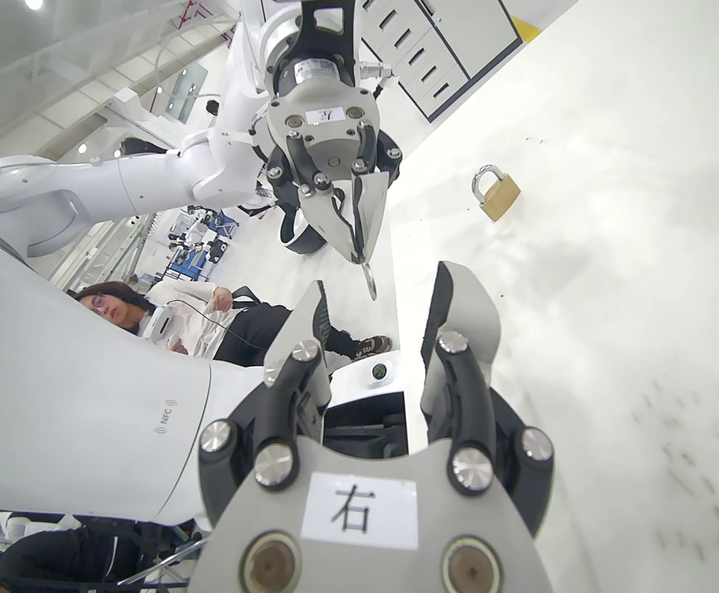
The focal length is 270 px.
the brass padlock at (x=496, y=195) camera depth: 11.6in
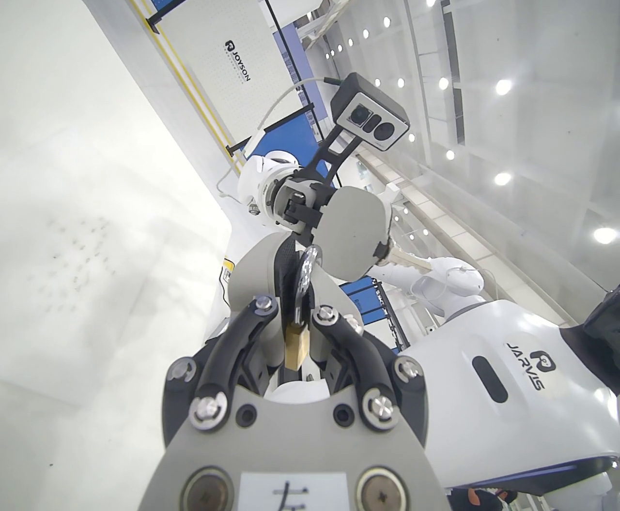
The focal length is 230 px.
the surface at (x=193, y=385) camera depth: 2.8in
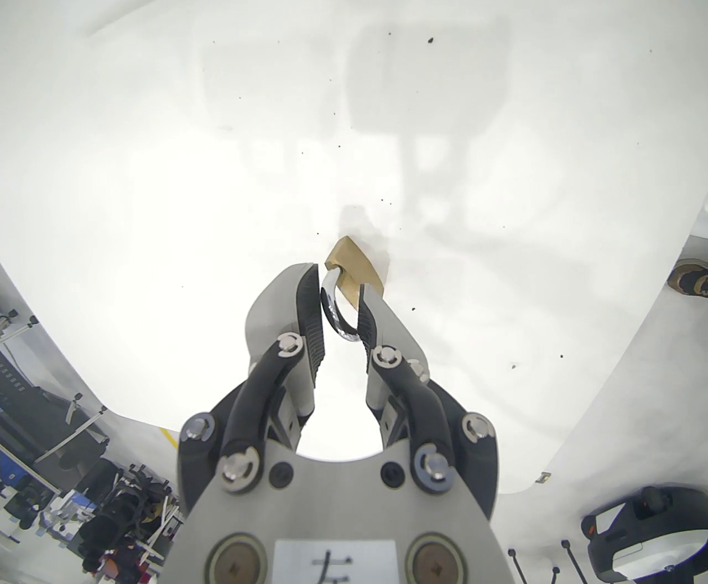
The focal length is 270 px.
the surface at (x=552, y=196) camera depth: 5.2in
